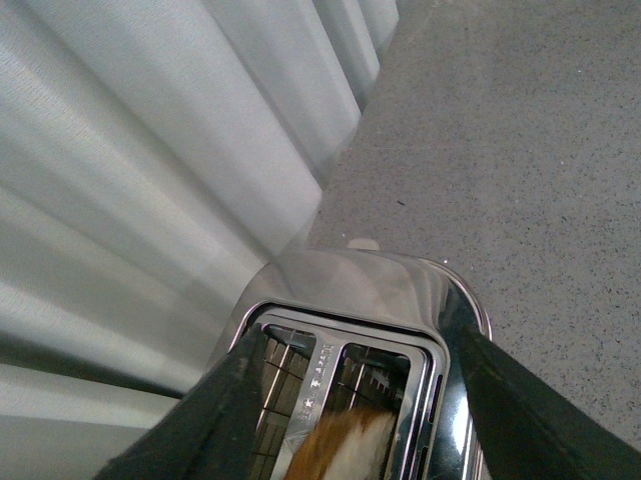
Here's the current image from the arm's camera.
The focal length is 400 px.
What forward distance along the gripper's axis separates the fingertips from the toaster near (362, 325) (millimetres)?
87 mm along the approach axis.
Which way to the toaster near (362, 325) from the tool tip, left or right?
Confirmed: right.
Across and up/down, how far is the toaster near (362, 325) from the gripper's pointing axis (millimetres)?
You'd move 14 mm to the right and 74 mm down.
